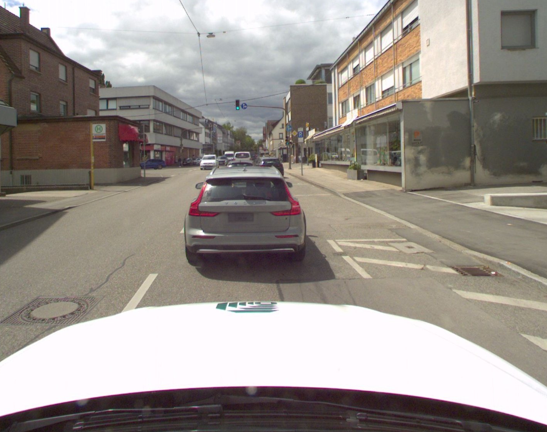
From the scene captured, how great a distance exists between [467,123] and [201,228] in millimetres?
12797

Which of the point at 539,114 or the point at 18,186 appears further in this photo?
the point at 18,186

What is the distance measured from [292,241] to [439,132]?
11357mm

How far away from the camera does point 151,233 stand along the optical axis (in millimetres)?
8089

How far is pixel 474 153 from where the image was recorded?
14380mm

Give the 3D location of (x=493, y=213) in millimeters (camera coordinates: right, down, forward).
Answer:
(5188, -123, 9477)

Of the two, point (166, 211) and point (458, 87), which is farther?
point (458, 87)

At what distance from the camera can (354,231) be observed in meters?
8.26

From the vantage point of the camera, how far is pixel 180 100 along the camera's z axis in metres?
67.0

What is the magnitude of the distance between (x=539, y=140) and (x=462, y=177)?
3.13m

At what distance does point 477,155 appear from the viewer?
1455cm

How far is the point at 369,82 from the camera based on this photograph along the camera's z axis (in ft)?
85.2

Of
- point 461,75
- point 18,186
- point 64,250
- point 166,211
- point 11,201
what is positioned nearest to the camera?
point 64,250

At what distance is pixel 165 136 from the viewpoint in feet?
193

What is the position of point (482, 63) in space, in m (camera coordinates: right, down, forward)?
(7.51, -5.47, 13.53)

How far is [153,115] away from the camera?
5346 centimetres

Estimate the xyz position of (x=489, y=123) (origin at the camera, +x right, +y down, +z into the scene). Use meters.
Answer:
(8.03, -3.48, 14.35)

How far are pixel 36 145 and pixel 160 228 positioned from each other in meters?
18.6

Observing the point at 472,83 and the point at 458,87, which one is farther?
the point at 458,87

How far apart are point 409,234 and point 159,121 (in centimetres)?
5539

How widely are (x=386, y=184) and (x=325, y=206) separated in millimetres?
5863

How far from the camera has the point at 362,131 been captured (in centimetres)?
2201

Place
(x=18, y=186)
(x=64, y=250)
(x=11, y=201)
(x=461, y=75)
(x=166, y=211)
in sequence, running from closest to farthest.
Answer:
(x=64, y=250) → (x=166, y=211) → (x=11, y=201) → (x=461, y=75) → (x=18, y=186)
